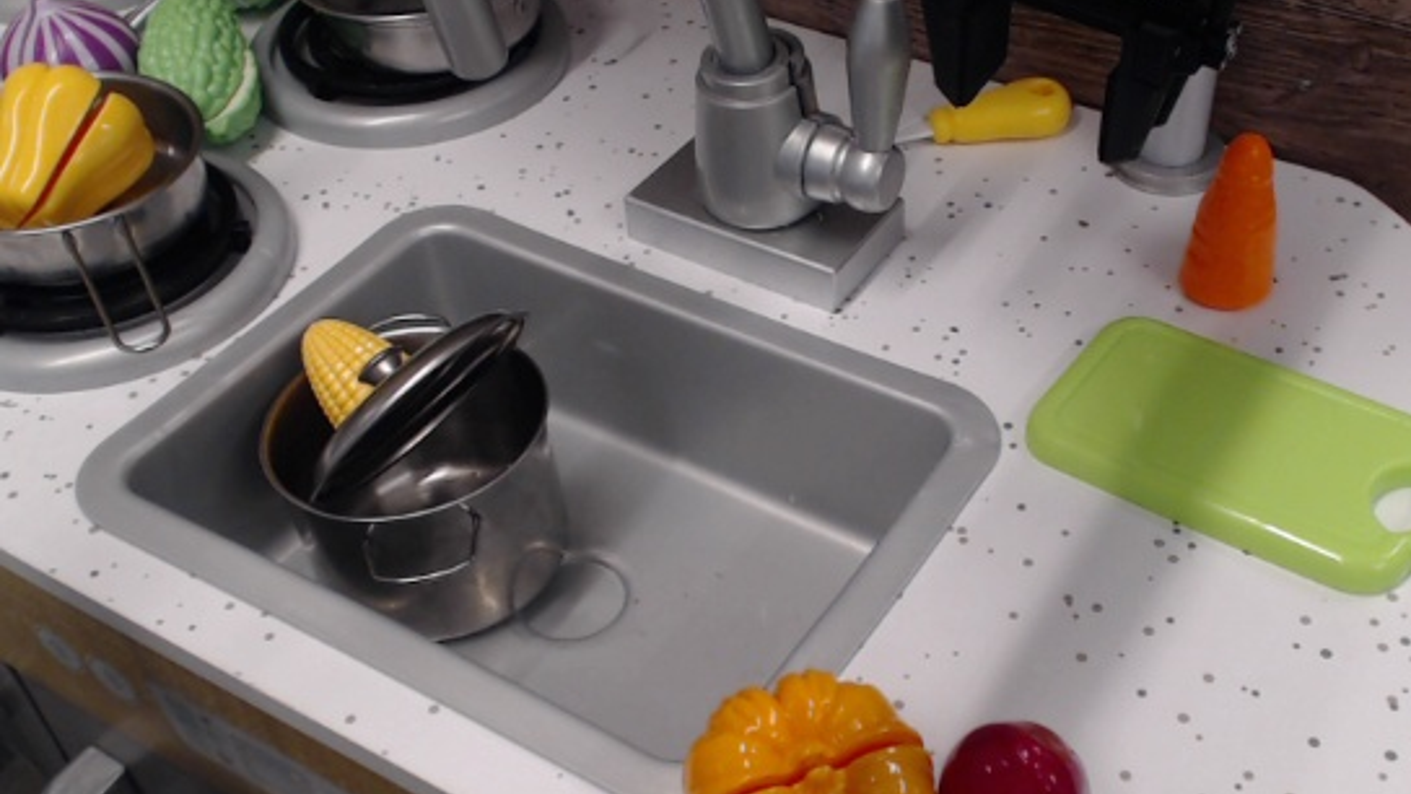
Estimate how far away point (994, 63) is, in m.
0.498
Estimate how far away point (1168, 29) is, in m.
0.427
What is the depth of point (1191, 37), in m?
0.433
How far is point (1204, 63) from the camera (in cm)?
43.6
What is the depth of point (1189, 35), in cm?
43.3
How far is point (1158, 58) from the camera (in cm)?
43.2
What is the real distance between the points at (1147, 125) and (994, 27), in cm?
6.5
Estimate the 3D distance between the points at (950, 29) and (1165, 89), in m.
0.069
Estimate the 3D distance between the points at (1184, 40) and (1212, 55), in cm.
0.9
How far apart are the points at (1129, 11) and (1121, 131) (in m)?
0.034
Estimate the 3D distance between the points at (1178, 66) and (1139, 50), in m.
0.014
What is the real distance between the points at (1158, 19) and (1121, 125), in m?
0.036
